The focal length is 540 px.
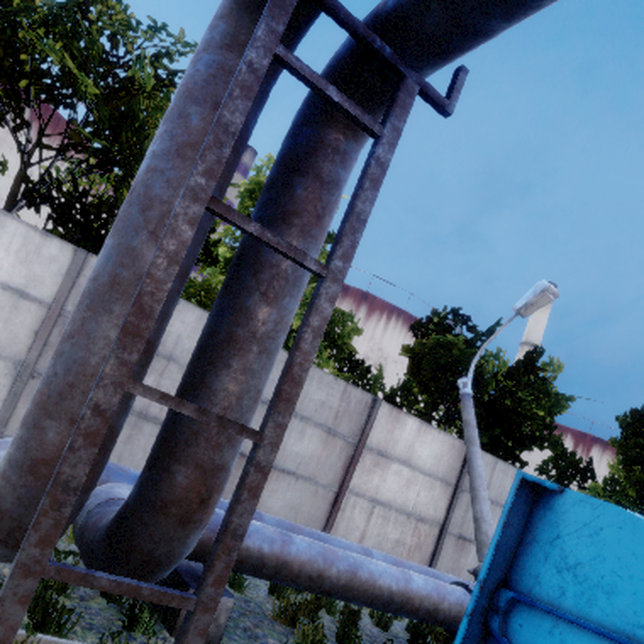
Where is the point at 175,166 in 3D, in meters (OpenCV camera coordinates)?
(-0.94, -0.98, 3.43)

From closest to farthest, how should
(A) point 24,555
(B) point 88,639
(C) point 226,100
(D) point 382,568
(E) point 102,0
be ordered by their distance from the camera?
(A) point 24,555, (C) point 226,100, (B) point 88,639, (D) point 382,568, (E) point 102,0

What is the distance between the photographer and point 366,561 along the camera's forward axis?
22.2 feet

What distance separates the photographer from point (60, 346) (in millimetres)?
3182

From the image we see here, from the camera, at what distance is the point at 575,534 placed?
205 inches

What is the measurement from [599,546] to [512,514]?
0.97 metres

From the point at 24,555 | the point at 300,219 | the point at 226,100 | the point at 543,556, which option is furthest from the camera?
the point at 543,556

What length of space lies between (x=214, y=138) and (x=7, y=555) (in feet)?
9.29

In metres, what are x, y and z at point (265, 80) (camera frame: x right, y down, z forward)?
(-0.41, -1.65, 3.80)

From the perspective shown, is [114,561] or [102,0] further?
[102,0]

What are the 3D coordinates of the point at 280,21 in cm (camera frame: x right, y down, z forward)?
(-26, -175, 326)

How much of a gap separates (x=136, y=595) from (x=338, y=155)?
10.4ft

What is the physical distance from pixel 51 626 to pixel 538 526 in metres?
4.70

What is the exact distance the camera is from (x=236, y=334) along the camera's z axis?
3.65m

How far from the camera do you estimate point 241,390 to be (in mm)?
3613

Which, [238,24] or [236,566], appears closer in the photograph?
[238,24]

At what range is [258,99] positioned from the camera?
3.79 metres

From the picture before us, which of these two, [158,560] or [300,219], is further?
[300,219]

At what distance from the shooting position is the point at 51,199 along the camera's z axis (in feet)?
31.4

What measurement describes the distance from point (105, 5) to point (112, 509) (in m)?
9.33

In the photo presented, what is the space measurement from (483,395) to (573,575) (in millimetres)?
12671

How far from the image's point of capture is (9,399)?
701cm

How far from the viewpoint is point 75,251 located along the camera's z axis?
7.58m
